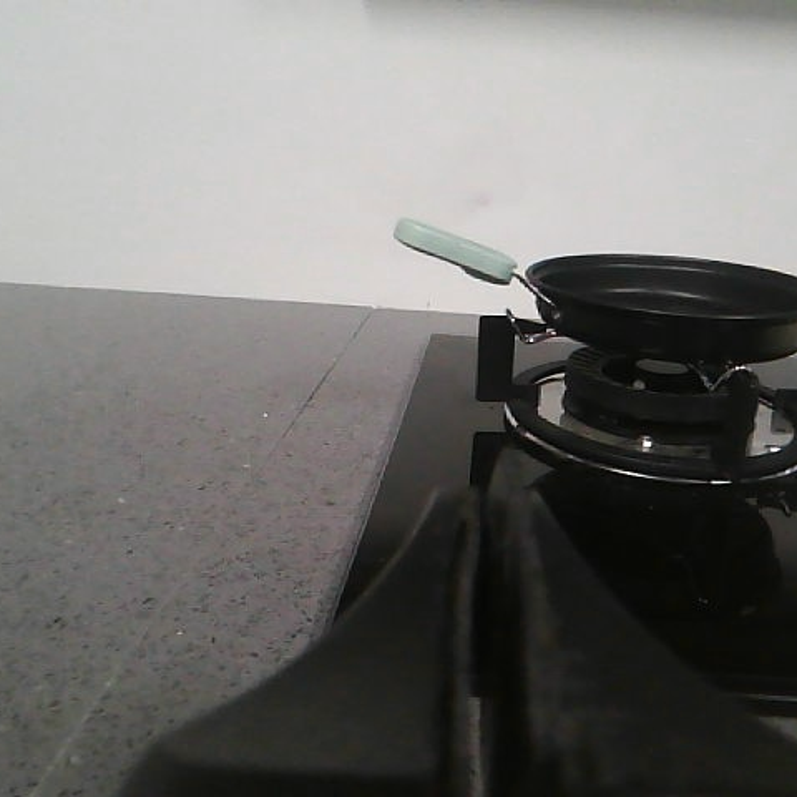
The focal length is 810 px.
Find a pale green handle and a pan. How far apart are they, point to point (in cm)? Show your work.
Pale green handle: at (487, 264), depth ~ 41.5 cm
Pan: at (713, 319), depth ~ 38.9 cm
Difference in the image plane ~ 11.2 cm
Depth difference = 41.5 - 38.9 = 2.6 cm
Total distance = sqrt(difference in the image plane**2 + depth difference**2) = sqrt(11.2**2 + 2.6**2) = 11.5 cm
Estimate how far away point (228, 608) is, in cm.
28.5
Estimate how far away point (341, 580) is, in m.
0.306
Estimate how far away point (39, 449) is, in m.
0.406
